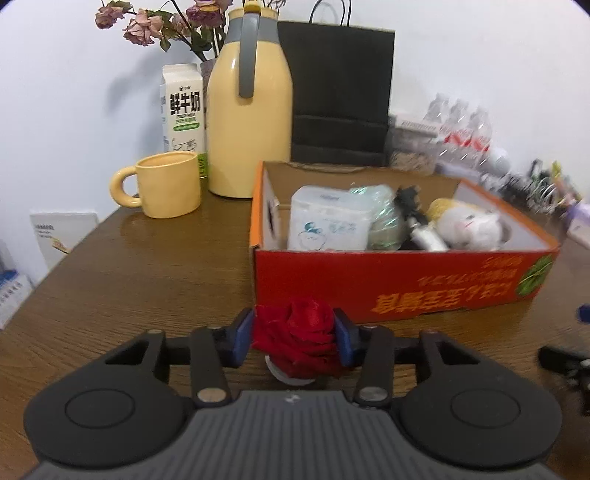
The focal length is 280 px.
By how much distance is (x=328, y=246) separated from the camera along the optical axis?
0.207 meters

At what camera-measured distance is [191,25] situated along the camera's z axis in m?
0.377

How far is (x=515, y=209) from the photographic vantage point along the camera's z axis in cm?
52.5

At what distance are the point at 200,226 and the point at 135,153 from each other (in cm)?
48.0

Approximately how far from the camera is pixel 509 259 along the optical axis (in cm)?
18.7

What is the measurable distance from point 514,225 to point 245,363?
35.1cm

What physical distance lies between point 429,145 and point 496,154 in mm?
262

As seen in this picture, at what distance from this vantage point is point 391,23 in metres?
0.452

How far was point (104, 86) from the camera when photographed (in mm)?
525

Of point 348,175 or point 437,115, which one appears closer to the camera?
point 348,175

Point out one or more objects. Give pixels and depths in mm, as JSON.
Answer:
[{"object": "white tissue pack", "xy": [328, 225], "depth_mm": 203}, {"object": "brown table", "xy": [129, 266], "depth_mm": 259}, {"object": "yellow jug", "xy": [249, 110], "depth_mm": 352}, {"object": "yellow mug", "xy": [166, 188], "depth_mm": 335}, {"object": "orange box", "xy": [387, 291], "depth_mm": 188}]

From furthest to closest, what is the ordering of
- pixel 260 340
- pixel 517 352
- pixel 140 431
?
pixel 517 352 > pixel 260 340 > pixel 140 431

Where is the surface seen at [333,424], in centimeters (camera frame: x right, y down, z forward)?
(0.9, 3.8, 4.9)

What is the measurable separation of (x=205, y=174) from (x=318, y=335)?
46.5 cm

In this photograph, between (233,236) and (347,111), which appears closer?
(233,236)

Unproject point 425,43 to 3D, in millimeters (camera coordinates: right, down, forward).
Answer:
(317, -486, 468)

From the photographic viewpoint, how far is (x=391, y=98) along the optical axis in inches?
21.79

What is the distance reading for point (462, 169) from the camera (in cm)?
51.3
